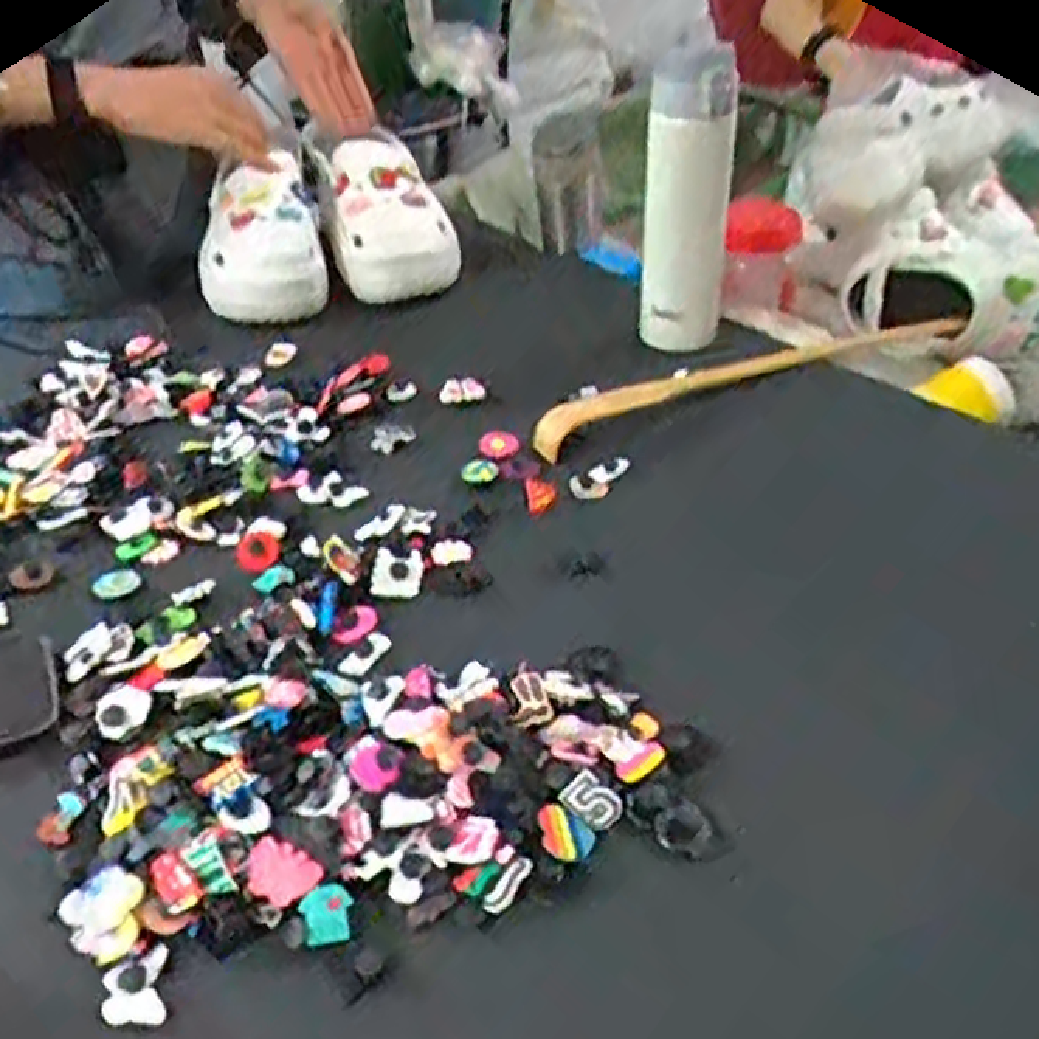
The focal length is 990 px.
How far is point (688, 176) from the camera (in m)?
0.756
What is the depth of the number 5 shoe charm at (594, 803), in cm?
45.0
